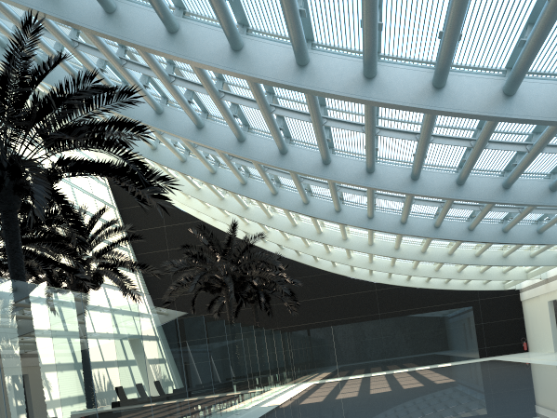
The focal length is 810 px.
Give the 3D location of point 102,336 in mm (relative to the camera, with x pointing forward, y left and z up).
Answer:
(12221, 2670, -1923)

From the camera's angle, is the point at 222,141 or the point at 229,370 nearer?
the point at 222,141

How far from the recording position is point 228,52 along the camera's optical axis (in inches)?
471

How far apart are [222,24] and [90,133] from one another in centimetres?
329

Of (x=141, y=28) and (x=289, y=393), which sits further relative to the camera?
(x=289, y=393)

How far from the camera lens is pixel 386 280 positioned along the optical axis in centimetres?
4129

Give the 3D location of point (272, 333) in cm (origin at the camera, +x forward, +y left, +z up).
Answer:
(3370, 24, -519)

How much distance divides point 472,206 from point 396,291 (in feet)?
71.3

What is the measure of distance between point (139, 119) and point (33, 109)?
735 cm

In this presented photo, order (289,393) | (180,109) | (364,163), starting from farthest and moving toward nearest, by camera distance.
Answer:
(289,393) > (180,109) > (364,163)

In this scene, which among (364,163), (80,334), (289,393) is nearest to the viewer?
(80,334)

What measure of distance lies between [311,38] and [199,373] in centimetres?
922

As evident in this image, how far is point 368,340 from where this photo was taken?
4013 cm

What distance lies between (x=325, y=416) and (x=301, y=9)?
31.4 ft

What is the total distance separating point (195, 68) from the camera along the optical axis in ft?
44.4

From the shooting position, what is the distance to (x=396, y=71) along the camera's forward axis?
1165 cm

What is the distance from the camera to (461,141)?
14567mm

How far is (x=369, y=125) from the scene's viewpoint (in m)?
14.0

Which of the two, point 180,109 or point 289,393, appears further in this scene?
point 289,393

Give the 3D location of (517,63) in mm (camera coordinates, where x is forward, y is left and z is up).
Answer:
(10366, -2935, 1744)

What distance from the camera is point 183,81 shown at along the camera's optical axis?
50.3 feet

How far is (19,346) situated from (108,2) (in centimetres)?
517

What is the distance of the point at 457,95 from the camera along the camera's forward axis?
11497 mm
